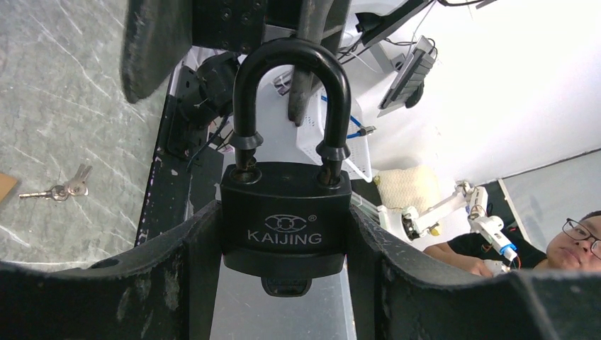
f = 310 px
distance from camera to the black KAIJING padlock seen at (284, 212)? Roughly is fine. About 117 mm.
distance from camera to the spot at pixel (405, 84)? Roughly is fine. About 696 mm.
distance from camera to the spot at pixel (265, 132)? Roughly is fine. About 725 mm.
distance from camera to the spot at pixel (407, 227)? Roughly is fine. About 1017 mm.
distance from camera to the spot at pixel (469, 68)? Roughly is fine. About 1151 mm.
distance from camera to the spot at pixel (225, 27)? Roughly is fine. About 162 mm.
